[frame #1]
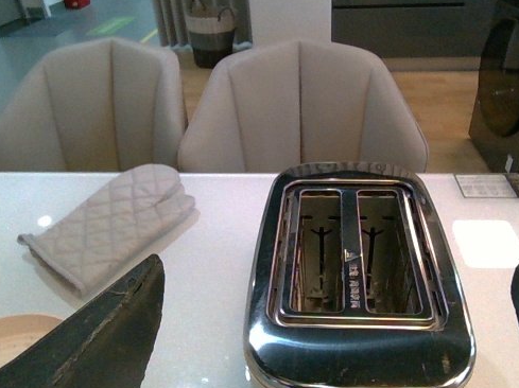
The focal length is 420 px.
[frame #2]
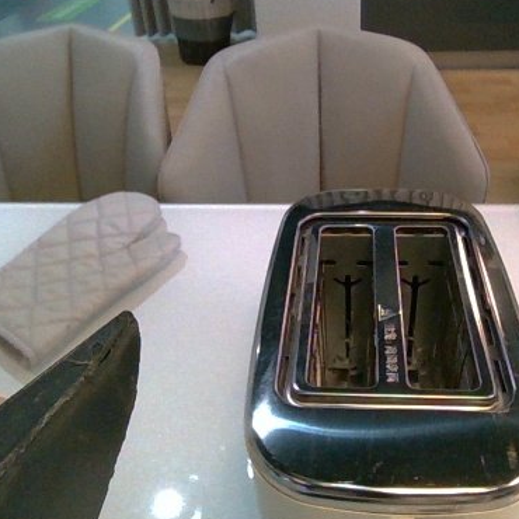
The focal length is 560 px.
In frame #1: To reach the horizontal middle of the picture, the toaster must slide left.
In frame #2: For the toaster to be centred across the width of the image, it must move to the left.
